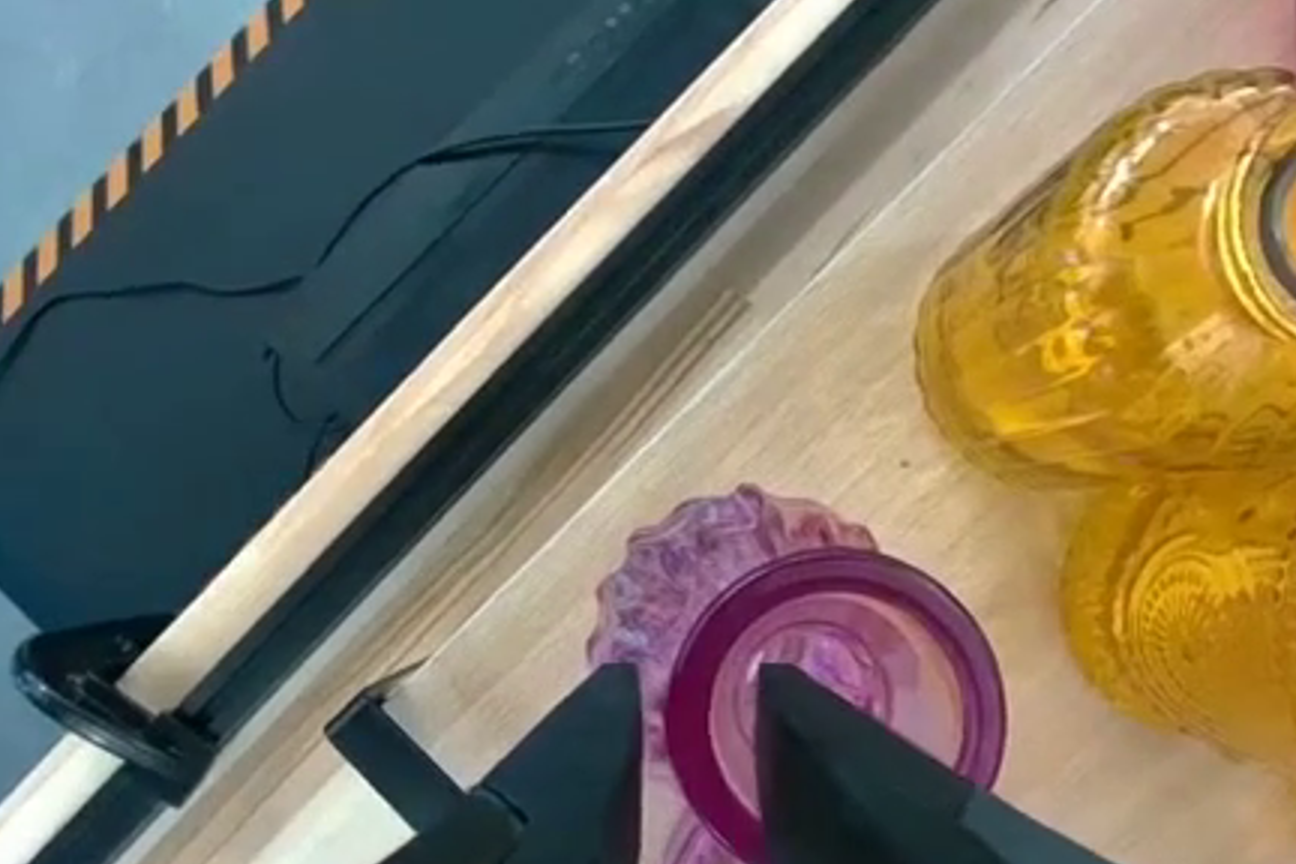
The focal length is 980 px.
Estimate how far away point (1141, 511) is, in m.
0.191
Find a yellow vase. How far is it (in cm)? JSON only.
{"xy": [1192, 310], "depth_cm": 13.6}
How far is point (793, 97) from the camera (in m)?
0.360
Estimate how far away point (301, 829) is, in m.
0.364
